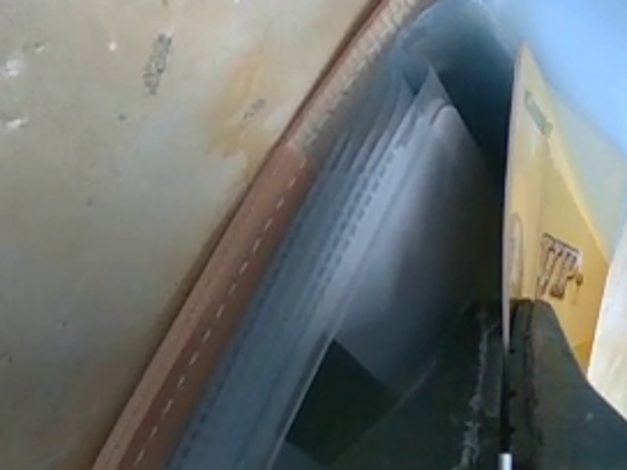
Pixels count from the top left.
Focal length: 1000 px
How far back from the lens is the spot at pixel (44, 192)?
103 mm.
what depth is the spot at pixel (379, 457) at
88 mm.
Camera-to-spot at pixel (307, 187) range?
126 mm.
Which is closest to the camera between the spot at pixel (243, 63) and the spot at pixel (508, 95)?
The spot at pixel (243, 63).
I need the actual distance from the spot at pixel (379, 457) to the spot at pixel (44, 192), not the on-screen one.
42 mm.
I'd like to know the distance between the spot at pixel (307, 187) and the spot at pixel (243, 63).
18 mm.
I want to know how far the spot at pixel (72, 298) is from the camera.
110 mm.
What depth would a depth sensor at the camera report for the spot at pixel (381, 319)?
128 mm.
